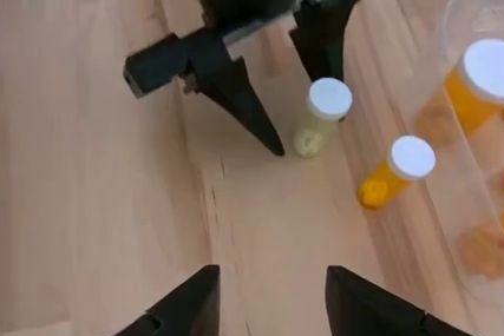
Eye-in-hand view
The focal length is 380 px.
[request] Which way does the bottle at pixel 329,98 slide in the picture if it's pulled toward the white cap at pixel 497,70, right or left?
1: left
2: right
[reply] 2
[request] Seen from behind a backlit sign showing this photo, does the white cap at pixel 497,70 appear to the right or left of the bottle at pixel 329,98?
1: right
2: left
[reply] 2
